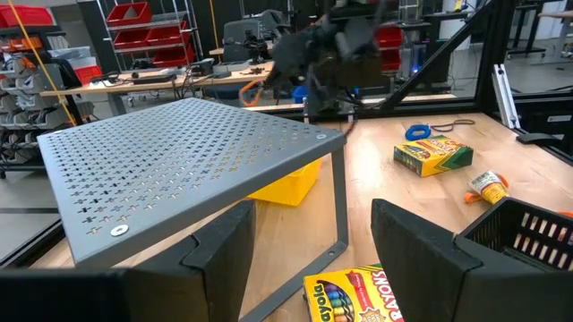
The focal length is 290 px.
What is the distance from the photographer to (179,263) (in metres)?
0.06

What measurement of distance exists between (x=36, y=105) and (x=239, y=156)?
2.85 m

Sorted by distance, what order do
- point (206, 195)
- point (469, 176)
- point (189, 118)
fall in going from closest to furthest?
1. point (206, 195)
2. point (189, 118)
3. point (469, 176)

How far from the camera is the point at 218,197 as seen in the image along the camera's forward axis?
190 mm

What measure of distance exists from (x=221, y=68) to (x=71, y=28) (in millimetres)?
3111

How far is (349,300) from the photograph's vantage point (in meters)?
0.24

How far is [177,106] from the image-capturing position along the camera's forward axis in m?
0.41

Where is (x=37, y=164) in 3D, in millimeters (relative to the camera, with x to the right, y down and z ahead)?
(-2196, 2, 2502)

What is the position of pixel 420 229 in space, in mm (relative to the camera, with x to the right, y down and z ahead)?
(35, 18, 77)

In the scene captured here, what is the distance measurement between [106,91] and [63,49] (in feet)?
2.77

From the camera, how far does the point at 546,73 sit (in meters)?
3.39

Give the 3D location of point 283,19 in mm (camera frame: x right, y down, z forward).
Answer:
(-9, -240, 479)

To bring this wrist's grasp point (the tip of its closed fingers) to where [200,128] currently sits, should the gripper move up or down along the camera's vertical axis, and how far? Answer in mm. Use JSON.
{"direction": "up", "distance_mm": 58}

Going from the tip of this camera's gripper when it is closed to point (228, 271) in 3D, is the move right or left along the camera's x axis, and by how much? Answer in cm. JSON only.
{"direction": "left", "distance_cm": 2.6}

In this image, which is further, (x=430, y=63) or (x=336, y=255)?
(x=430, y=63)

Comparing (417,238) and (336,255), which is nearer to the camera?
(417,238)

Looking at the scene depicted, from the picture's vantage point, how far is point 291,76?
16.49 inches

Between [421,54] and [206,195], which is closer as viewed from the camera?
[206,195]

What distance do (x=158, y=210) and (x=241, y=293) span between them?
113 millimetres

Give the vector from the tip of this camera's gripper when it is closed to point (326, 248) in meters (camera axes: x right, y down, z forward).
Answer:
(0.032, 0.076, 0.217)

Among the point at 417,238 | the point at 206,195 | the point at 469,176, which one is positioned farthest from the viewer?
the point at 469,176

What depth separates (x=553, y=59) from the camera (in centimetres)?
396.7

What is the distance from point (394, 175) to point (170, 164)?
342 mm

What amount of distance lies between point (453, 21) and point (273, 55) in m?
4.07

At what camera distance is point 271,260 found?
317mm

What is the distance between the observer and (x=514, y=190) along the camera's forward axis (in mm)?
386

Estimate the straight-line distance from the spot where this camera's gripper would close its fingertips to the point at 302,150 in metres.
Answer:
0.13
